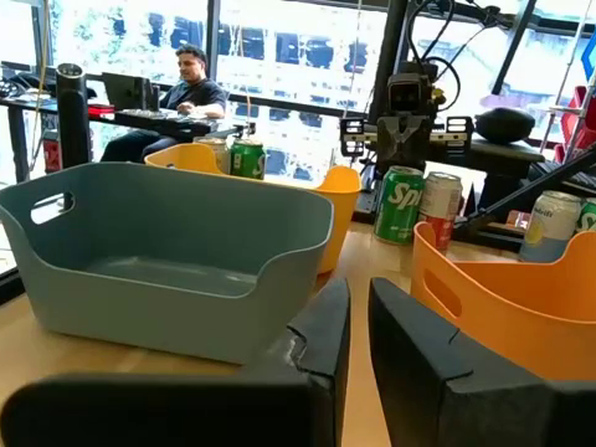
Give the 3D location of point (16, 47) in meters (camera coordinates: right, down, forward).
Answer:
(-2.303, -1.440, 3.351)

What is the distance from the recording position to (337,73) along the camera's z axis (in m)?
3.16

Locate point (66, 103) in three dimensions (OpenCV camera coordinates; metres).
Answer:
(-1.176, -0.609, 2.072)

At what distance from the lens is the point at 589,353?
24.8 centimetres

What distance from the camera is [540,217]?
63.6 centimetres

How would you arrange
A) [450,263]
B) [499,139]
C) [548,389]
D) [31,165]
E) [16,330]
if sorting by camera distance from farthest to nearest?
1. [31,165]
2. [499,139]
3. [16,330]
4. [450,263]
5. [548,389]

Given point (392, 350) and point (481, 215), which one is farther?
point (481, 215)

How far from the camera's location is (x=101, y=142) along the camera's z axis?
9.241 ft

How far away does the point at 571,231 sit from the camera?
0.62 m

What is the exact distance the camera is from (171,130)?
220.5cm

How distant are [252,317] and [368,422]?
11.7cm

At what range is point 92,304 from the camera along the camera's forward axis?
0.32m

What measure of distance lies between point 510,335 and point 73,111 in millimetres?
2323

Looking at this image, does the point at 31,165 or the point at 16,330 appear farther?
the point at 31,165

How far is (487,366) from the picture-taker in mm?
59

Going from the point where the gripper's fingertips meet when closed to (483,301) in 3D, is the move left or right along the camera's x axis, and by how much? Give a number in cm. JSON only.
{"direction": "right", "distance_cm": 11.5}

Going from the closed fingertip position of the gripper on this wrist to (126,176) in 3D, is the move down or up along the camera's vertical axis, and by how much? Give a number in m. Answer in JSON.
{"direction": "up", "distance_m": 0.073}

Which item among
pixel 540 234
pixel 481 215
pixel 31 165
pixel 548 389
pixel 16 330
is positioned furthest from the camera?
pixel 31 165

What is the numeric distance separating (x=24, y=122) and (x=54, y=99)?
25.95 inches

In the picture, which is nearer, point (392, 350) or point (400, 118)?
point (392, 350)

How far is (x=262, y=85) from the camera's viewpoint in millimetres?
3252

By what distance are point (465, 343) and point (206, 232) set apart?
430mm

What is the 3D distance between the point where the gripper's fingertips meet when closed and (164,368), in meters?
0.27

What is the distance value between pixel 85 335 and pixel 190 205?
0.18 m

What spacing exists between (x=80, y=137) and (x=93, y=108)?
14.25 inches

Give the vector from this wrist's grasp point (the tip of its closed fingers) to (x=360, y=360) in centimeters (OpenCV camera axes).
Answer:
(4.4, 10.5, 25.6)

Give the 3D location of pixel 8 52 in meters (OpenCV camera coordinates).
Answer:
(-2.386, -1.406, 3.369)
